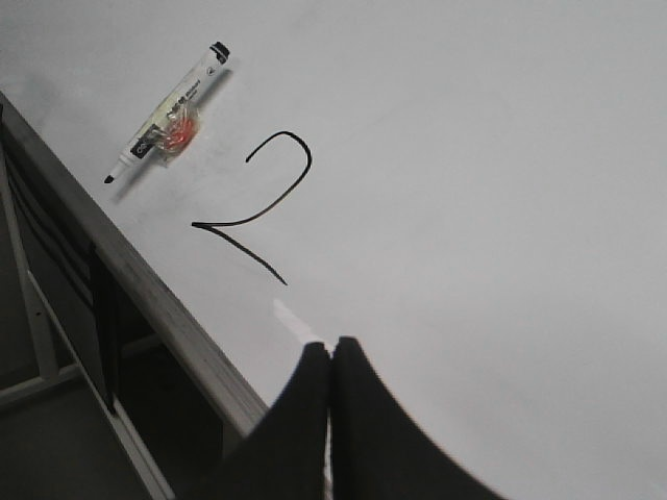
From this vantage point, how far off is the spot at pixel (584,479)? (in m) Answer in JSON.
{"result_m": 0.211}

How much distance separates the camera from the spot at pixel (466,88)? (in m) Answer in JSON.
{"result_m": 0.302}

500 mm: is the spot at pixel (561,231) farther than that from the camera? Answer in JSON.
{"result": false}

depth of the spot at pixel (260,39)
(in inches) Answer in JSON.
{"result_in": 16.3}

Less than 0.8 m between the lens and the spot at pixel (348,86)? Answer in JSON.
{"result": true}

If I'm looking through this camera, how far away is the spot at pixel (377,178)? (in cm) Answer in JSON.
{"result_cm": 30.7}

